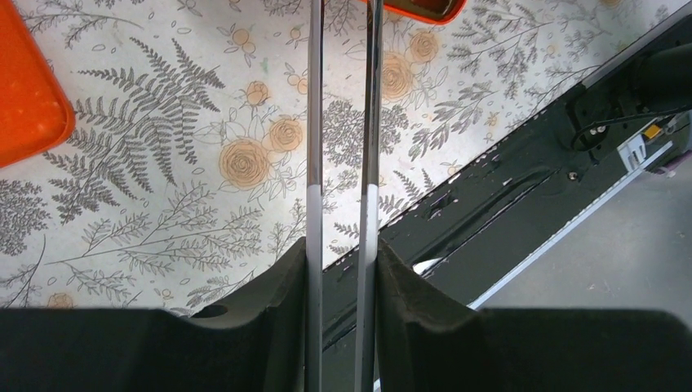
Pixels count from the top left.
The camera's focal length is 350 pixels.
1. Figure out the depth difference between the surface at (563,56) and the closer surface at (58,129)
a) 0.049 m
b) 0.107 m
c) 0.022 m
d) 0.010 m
b
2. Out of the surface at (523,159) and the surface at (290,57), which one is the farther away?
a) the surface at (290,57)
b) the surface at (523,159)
b
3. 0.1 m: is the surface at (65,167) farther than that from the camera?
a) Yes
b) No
a
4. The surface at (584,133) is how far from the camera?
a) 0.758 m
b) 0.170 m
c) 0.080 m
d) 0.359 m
d
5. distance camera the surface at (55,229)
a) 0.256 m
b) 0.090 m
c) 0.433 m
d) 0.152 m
a
